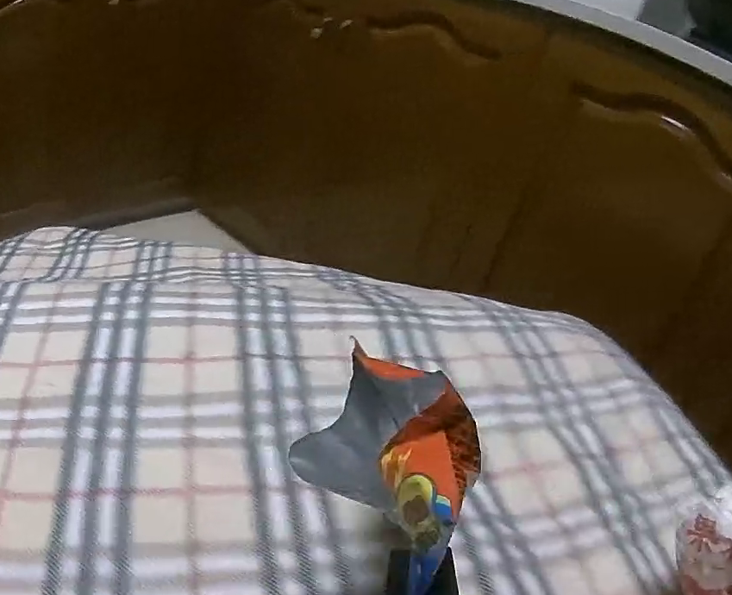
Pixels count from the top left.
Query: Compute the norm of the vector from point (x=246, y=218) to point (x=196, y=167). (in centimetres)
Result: approximately 26.7 centimetres
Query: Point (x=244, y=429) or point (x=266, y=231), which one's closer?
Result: point (x=244, y=429)
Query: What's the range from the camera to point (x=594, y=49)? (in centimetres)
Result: approximately 66.4 centimetres
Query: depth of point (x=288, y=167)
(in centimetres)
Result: approximately 115.0 centimetres
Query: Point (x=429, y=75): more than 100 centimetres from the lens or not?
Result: no
